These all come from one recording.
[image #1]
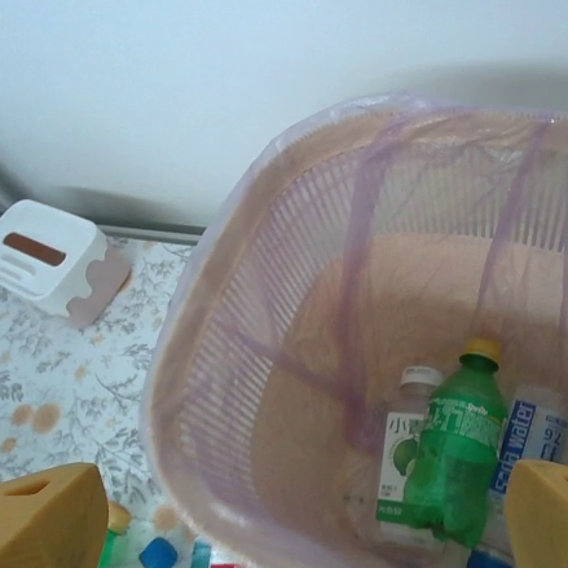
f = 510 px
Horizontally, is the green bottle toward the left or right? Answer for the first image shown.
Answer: Right.
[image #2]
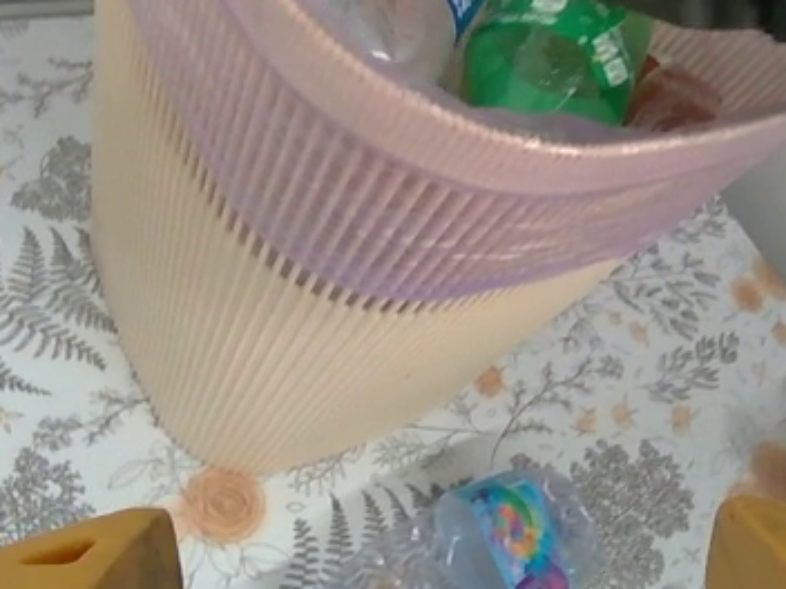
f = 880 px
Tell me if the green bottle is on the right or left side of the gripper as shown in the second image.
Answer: Right.
